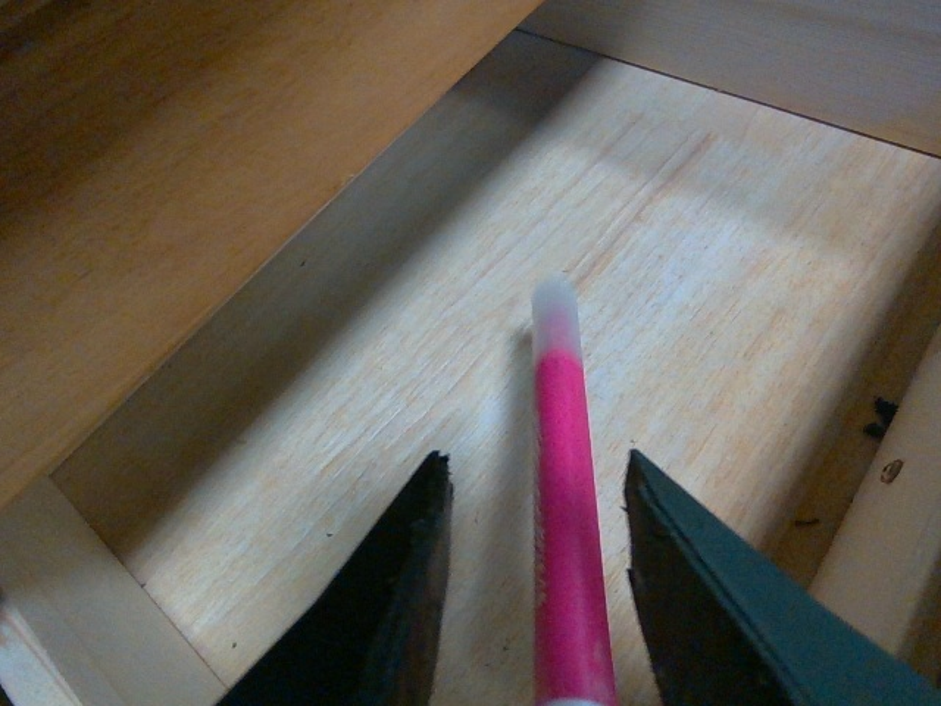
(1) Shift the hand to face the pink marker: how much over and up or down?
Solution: Right by 1.0 centimeters, then down by 3.9 centimeters.
